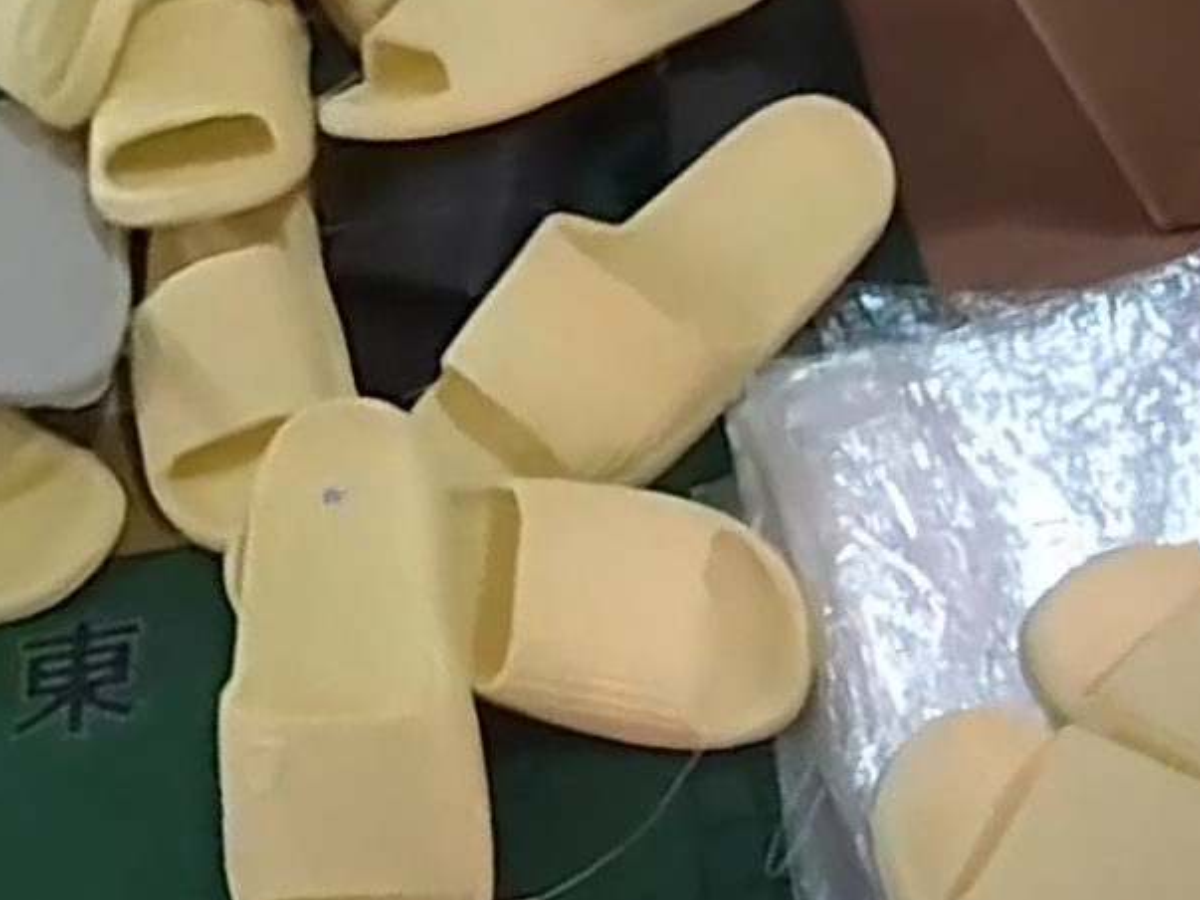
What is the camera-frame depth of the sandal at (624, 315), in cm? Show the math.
Opposite edges: (829, 97), (468, 483)
True size parallel to the image plane: about 25.4 cm
Size in the image = sqrt((829 - 468)^2 + (483 - 97)^2) = 529 px
Focal length: about 1380 px
Distance = focal length * true size / size in the image = 1380 * 25.4 / 529 = 66.3 cm
